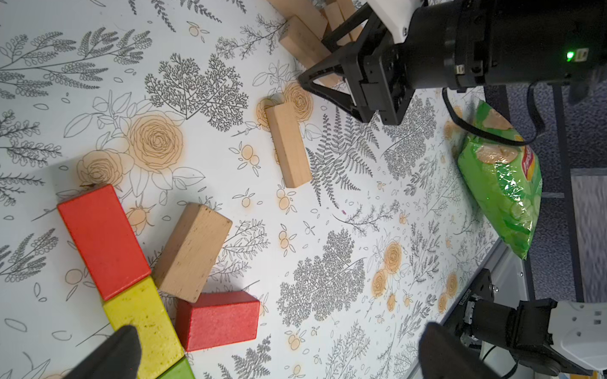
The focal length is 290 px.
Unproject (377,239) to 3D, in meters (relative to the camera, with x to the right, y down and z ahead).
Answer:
(0.092, 0.058, 0.383)

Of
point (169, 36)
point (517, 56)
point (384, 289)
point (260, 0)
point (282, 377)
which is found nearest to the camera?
point (517, 56)

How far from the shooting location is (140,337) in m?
0.17

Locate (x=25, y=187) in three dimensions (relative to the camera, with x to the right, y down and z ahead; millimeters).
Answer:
(-166, -1, 156)

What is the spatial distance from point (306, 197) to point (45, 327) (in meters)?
0.22

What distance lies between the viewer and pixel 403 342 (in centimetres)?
42.3

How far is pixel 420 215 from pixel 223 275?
32.0 cm

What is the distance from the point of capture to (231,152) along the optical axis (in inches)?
9.64

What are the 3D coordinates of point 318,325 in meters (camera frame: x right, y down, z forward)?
(0.014, 0.135, 0.316)

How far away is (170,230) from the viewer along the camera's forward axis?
0.21 meters

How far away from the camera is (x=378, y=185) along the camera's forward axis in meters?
0.38

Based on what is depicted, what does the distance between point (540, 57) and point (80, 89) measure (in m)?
0.28

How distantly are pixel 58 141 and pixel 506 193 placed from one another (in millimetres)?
581

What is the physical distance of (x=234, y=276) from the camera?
249 mm

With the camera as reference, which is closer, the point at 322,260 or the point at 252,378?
the point at 252,378

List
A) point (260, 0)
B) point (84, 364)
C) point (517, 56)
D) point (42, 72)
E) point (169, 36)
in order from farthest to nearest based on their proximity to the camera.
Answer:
point (260, 0)
point (169, 36)
point (517, 56)
point (42, 72)
point (84, 364)

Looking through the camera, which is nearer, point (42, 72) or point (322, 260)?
point (42, 72)

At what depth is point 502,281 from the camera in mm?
663

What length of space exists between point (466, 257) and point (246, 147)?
0.48 m

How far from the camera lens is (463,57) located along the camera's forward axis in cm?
20.4

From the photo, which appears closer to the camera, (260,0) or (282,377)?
(260,0)

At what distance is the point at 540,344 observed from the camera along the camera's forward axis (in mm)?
455

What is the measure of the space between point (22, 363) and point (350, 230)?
29.5cm
